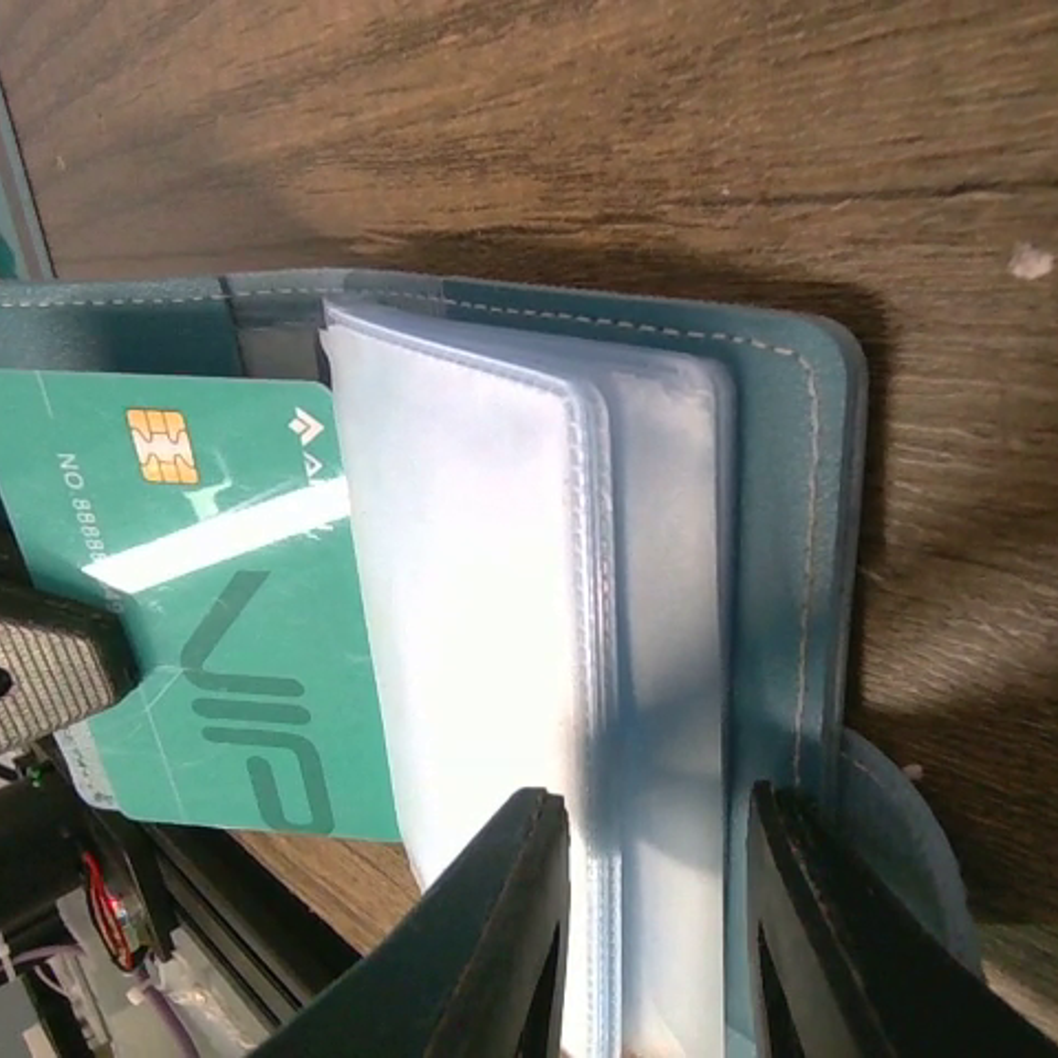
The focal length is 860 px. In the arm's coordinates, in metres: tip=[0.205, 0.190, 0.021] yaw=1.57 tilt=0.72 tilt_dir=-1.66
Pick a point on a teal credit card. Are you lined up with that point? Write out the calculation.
Teal credit card: at (177, 505)
Going straight down, the gripper lands at: (665, 835)
Error right in the picture ~ -0.079 m
Error up in the picture ~ 0.025 m
Picture right, in the arm's axes = (cos(yaw), sin(yaw)) = (cos(1.57), sin(1.57)) = (0.001, 1.000)
Picture up, in the arm's axes = (-sin(yaw), cos(yaw)) = (-1.000, 0.001)
Move = error right * picture right + error up * picture up = -0.079 * (0.001, 1.000) + 0.025 * (-1.000, 0.001) = (-0.025, -0.079) m
Target = tip + move = (0.205, 0.190) + (-0.025, -0.079) = (0.180, 0.111) m
Distance to move = sqrt((-0.025)**2 + (-0.079)**2) = 0.083 m
Lined up (within 0.02 m)? 0.083 >= 0.02, so no
